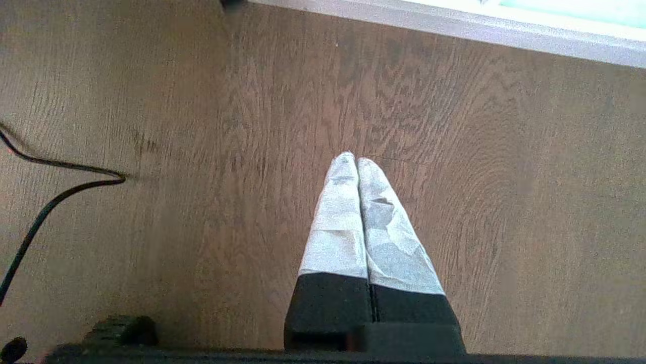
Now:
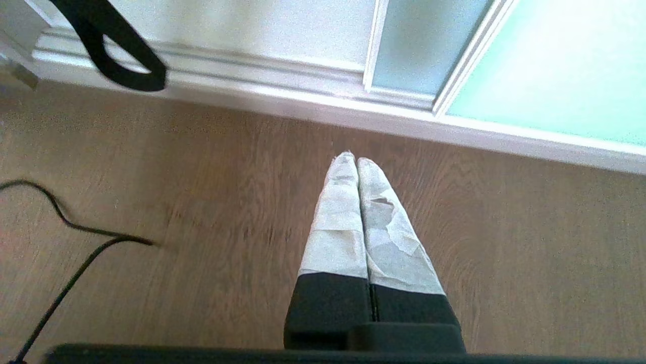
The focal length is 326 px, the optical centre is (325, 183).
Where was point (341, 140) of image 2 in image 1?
[349, 39]
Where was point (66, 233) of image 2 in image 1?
[24, 167]
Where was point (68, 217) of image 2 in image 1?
[20, 147]
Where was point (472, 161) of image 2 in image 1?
[520, 69]
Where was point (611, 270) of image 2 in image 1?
out of view
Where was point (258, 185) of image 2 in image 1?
[244, 103]
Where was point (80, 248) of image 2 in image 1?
[45, 183]
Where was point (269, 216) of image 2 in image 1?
[260, 143]
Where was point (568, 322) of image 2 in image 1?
[596, 261]
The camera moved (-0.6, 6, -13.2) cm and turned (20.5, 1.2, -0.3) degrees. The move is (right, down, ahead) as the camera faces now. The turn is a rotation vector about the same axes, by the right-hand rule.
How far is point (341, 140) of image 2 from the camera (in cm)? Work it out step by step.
Same point in image 1: (349, 39)
Lens distortion: small
Without the rotation = (349, 39) rotated by (-20.5, -1.2, 0.3) degrees = (341, 164)
Shift in y = 164 - 140 = 24 px
Pixels from centre = 164 - 183 = -19 px
Depth = (focal length * move down - pixels from centre * move ahead) / shift = (326 * 6 - (-19) * (-13.2)) / 24 = (1956 - 250.8) / 24 = 1705.2 / 24 = 71.0 cm
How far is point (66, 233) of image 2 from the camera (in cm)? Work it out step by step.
Same point in image 1: (24, 167)
Lens distortion: small
Without the rotation = (24, 167) rotated by (-20.5, -1.2, 0.3) degrees = (-4, 286)
Shift in x = -4 - 66 = -70 px
Pixels from centre = -4 - 325 = -329 px
Depth = (focal length * move right - pixels from centre * move ahead) / shift = (326 * (-0.6) - (-329) * (-13.2)) / (-70) = (-195.6 - 4342.8) / (-70) = -4538.4 / (-70) = 64.8 cm
